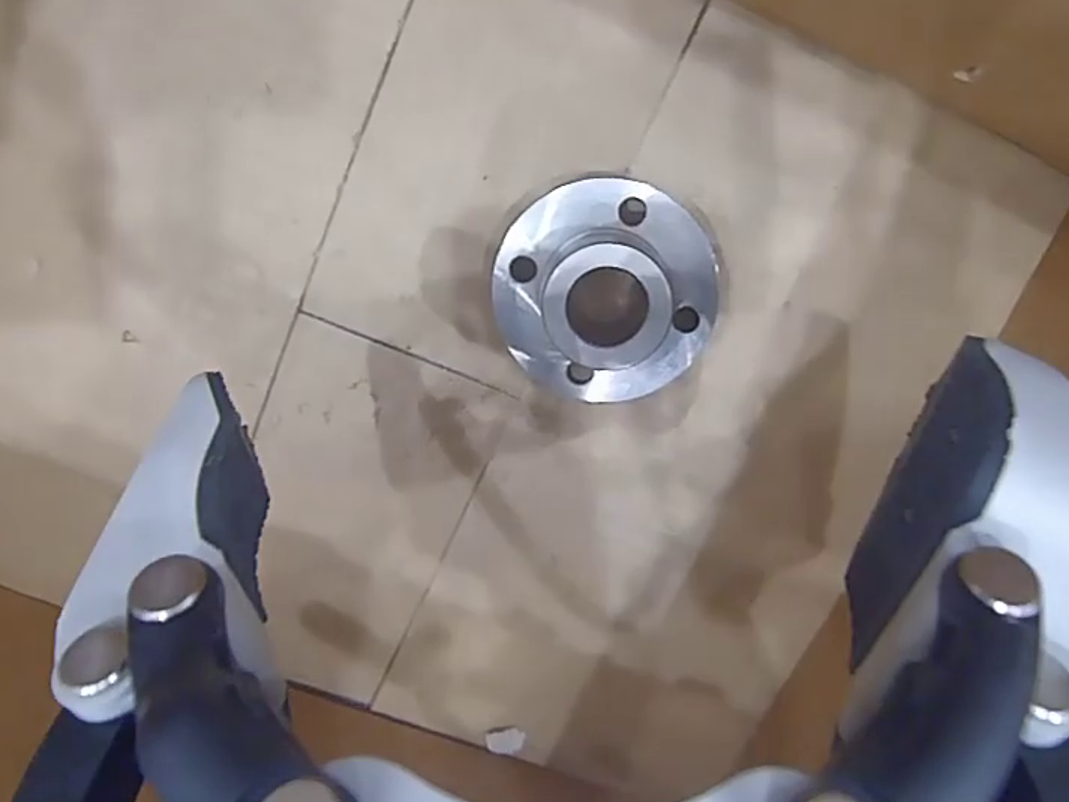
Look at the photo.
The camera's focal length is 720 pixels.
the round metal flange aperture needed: 5 centimeters
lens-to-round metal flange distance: 17 centimeters
